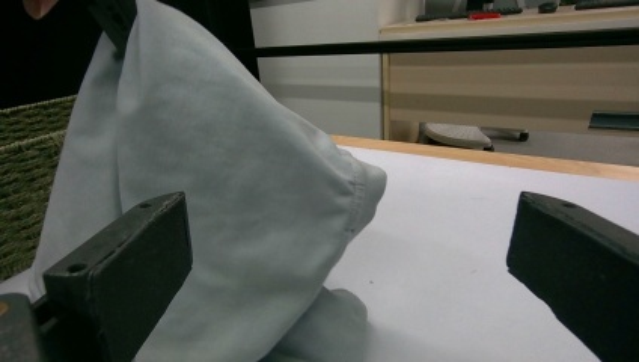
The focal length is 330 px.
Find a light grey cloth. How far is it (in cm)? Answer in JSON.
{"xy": [180, 127], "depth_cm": 16.3}
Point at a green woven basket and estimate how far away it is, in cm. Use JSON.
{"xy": [33, 124], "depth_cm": 51.0}
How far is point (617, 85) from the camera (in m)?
1.148
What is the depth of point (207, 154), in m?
0.167
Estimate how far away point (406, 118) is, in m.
1.640
